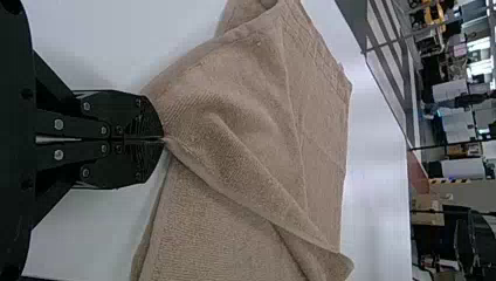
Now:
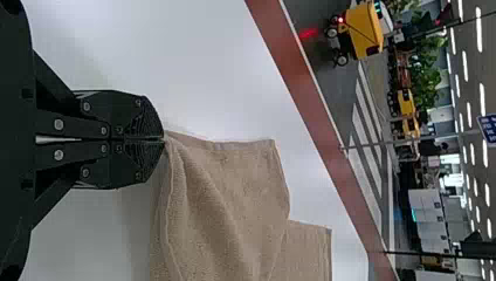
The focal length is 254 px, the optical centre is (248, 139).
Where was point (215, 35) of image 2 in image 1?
out of view
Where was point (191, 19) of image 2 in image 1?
out of view
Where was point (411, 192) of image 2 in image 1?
[435, 88]
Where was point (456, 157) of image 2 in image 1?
[486, 41]
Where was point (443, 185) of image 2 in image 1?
[471, 75]
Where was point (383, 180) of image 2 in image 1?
[405, 82]
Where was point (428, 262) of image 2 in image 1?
[453, 153]
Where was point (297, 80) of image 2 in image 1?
out of view
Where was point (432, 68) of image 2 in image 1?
out of view
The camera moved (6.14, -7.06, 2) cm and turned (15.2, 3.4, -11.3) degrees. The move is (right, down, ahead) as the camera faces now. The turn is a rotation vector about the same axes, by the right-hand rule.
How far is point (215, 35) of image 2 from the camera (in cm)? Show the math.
Match in image 1: out of view, so can't triangulate
Depth ≈ 38.6 cm
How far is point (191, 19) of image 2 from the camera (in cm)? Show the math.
Match in image 1: out of view, so can't triangulate
Depth ≈ 34.8 cm
